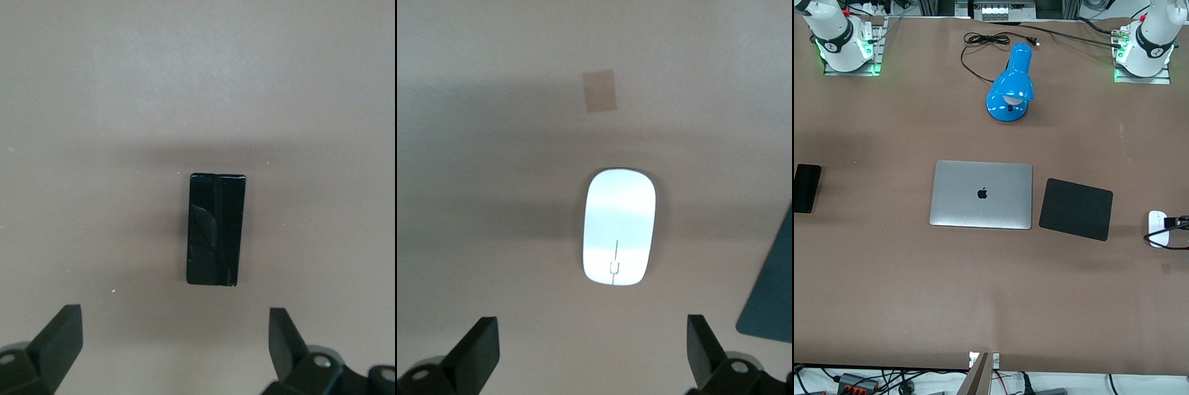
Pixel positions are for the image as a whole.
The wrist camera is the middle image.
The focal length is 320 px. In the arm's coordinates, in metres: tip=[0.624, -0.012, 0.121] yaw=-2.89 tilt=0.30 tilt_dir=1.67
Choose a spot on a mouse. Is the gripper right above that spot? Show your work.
Mouse: pixel (619, 239)
Spot straight below the gripper: (608, 221)
Offset right in the image ≈ 0.009 m
Offset up in the image ≈ -0.016 m
Image right, in the arm's axes = (cos(yaw), sin(yaw)) = (cos(-2.89), sin(-2.89)) = (-0.969, -0.249)
Image up, in the arm's axes = (-sin(yaw), cos(yaw)) = (0.249, -0.969)
Move = offset right * image right + offset up * image up = 0.009 * (-0.969, -0.249) + (-0.016) * (0.249, -0.969) = (-0.013, 0.013) m
New position = tip + move = (0.624, -0.012) + (-0.013, 0.013) = (0.611, 0.001) m
Length of the move = sqrt((-0.013)^2 + 0.013^2) = 0.018 m
Lined up (within 0.02 m)? 0.018 < 0.02, so yes
